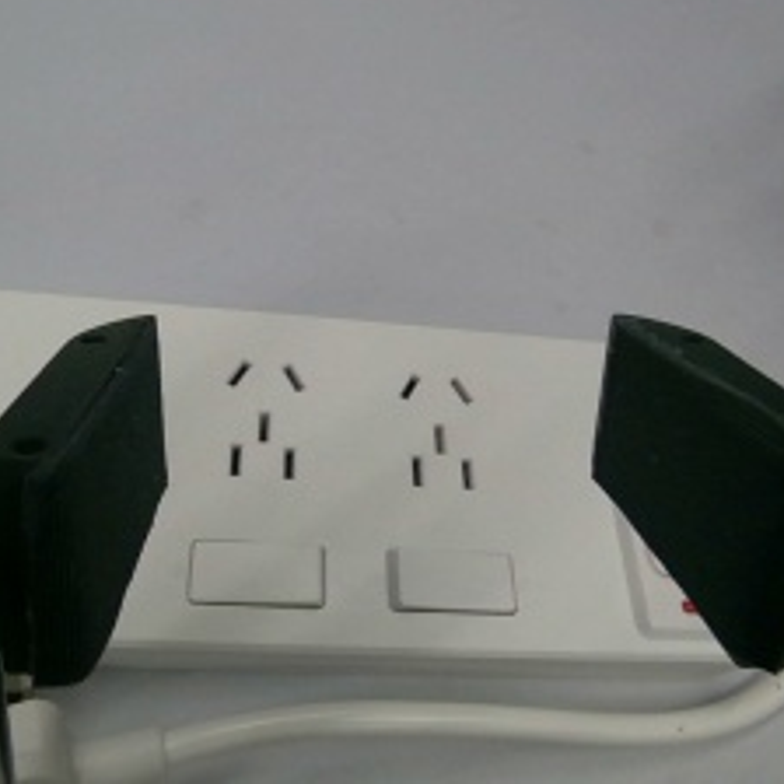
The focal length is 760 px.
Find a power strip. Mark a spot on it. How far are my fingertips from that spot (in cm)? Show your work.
Where the fingertips would meet: at (397, 414), depth: about 11.4 cm
Power strip: at (390, 530), depth: about 17.5 cm
Ahead = object depth - fingertip depth = 17.5 - 11.4 = 6.1 cm
Right of the fingertips: about 0.4 cm
Down from the fingertips: about 3.1 cm
Distance = sqrt(ahead^2 + right^2 + down^2) = sqrt(6.1^2 + 0.4^2 + 3.1^2) = 6.9 cm
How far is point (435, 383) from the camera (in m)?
0.196
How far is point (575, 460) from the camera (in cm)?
19.1
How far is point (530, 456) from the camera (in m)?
0.190
